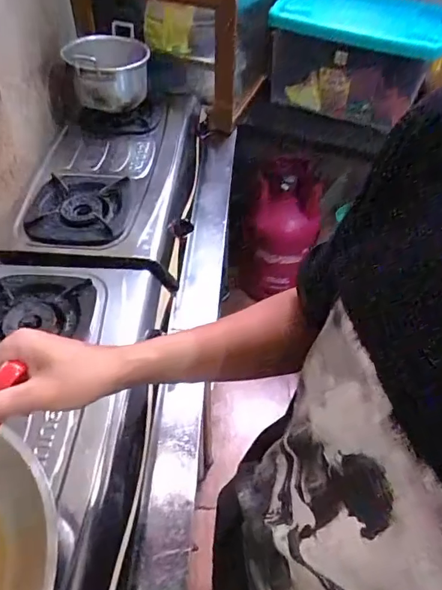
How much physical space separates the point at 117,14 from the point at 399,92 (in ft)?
2.889

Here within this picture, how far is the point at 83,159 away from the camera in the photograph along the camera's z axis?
111.2 centimetres

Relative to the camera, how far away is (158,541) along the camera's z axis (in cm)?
67.8

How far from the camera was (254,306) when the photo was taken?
49.0 centimetres

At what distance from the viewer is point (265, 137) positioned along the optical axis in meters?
1.542

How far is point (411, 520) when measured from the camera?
0.780 feet

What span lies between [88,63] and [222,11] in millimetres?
455

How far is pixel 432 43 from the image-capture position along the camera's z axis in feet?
4.346

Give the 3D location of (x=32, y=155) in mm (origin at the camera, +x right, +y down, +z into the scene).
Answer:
(-457, -339, 1112)

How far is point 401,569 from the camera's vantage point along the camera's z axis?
244mm

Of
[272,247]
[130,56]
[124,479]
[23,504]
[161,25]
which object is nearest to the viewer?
[23,504]

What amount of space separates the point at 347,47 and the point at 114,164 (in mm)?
812

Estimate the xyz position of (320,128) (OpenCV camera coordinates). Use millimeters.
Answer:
(341, -572, 1554)

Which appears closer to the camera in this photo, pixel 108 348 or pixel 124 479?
pixel 108 348

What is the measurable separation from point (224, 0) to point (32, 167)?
0.702 meters

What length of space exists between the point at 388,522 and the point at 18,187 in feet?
3.553

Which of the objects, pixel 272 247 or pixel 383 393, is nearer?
pixel 383 393

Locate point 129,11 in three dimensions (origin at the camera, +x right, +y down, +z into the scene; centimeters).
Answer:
(-26.8, -83.0, 133.2)

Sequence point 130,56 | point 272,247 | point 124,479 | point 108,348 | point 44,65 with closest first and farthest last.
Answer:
point 108,348 < point 124,479 < point 130,56 < point 44,65 < point 272,247

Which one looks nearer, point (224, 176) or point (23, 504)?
point (23, 504)

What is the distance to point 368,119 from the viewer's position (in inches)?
58.61

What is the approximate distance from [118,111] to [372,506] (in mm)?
1117

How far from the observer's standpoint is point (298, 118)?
1.549 metres
